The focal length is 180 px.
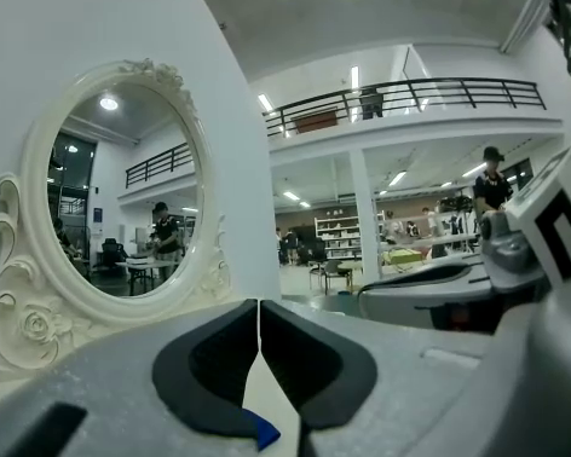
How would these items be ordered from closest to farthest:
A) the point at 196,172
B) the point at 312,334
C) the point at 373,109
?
the point at 312,334
the point at 196,172
the point at 373,109

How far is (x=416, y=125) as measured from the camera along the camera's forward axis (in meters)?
2.606

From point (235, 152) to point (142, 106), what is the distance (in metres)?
0.511

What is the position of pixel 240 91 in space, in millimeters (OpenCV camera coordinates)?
(-273, -895, 975)

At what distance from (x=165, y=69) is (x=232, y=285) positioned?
785 millimetres

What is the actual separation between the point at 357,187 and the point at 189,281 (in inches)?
117.94

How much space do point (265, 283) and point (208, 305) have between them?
0.538 m

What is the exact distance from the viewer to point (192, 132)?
0.522 meters

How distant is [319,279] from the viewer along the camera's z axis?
4179 millimetres

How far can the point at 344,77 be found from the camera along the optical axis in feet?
12.177

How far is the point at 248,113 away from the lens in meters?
1.091

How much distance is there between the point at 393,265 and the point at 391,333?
3620 millimetres

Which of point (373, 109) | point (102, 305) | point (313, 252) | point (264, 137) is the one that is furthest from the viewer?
point (313, 252)

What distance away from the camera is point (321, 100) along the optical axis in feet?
10.809

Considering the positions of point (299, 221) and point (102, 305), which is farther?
point (299, 221)

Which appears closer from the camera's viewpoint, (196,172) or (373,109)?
(196,172)

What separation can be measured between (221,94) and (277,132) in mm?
2801

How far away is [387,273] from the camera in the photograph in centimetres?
290.5

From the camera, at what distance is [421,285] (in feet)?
0.382

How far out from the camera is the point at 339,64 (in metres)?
3.372

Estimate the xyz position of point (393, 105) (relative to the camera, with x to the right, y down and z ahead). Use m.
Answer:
(2.311, -2.442, 3.078)

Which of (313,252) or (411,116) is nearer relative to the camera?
(411,116)

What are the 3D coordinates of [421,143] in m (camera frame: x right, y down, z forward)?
(2.494, -1.457, 2.761)
